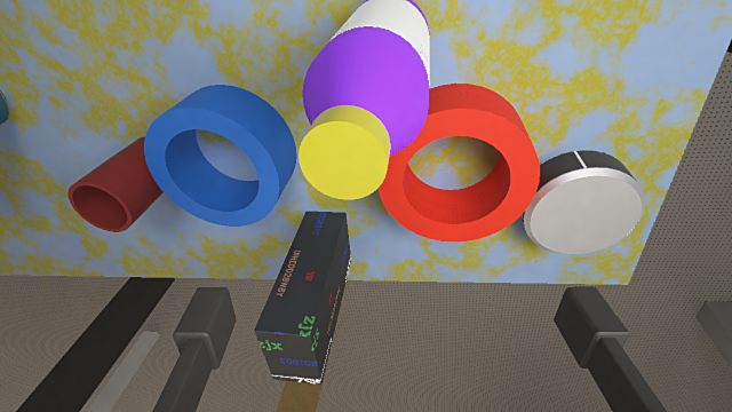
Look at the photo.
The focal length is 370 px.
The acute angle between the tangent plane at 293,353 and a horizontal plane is 0°.
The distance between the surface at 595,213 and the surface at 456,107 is 14.2 cm.
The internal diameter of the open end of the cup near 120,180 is 4.3 cm.
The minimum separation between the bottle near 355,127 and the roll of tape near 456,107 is 1.7 cm.
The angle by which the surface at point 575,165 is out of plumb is 2°.
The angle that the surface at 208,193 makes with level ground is 90°.
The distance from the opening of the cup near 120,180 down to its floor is 7.1 cm.
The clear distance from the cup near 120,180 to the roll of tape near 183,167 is 0.9 cm.
